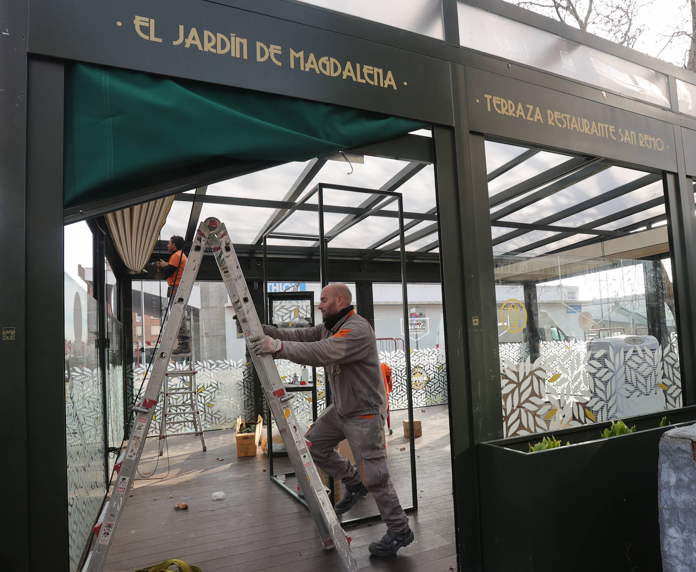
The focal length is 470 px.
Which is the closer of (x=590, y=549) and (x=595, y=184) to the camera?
(x=590, y=549)

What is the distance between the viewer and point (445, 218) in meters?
2.91

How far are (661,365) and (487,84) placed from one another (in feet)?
9.14

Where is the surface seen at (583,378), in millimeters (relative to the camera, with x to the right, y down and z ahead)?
(1770, 698, 3521)

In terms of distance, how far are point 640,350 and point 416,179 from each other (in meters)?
2.40

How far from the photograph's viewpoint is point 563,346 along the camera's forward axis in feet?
11.3

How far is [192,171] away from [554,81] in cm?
267

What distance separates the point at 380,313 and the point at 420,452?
2.79 metres

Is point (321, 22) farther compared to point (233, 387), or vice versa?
point (233, 387)

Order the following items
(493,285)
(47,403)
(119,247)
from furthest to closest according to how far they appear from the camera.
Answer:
(119,247) → (493,285) → (47,403)

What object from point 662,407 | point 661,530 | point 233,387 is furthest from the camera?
point 233,387

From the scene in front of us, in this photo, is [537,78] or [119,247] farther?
[119,247]

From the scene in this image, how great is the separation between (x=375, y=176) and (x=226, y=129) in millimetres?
2098

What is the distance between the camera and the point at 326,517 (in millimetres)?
2482

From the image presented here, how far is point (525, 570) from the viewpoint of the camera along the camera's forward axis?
2.41 meters

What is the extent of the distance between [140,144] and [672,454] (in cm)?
290

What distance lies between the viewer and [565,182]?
4.02 meters

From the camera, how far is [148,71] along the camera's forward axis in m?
2.18

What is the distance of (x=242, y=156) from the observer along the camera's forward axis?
2393 mm

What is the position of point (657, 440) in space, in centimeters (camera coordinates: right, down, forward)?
(188, 94, 286)

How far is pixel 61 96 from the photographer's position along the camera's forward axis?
2.02 meters

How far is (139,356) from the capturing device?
7184mm

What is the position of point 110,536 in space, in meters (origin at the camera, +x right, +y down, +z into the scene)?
(-1.05, 1.11, 2.07)
